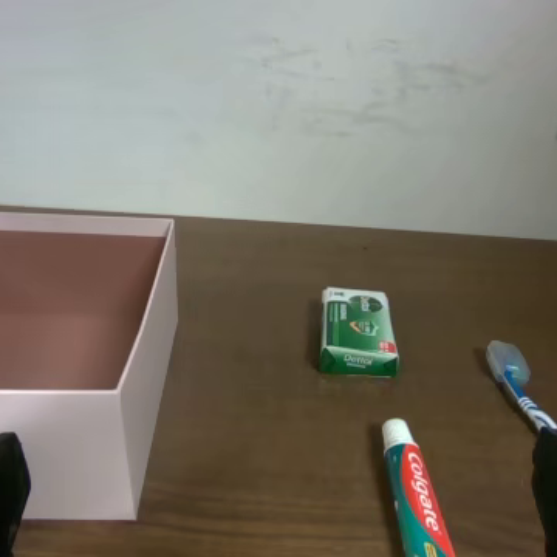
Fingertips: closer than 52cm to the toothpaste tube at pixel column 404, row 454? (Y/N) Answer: Y
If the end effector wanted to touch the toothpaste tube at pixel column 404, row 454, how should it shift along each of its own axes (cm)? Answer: Right 7.7cm / down 14.0cm / forward 14.8cm
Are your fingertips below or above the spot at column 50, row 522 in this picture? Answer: Above
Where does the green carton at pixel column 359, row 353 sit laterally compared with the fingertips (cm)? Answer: Right 6.5cm
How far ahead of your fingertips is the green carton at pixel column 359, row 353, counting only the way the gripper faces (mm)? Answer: 238mm
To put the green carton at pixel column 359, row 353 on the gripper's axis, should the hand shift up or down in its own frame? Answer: Down
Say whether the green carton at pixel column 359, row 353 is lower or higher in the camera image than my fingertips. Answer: Higher
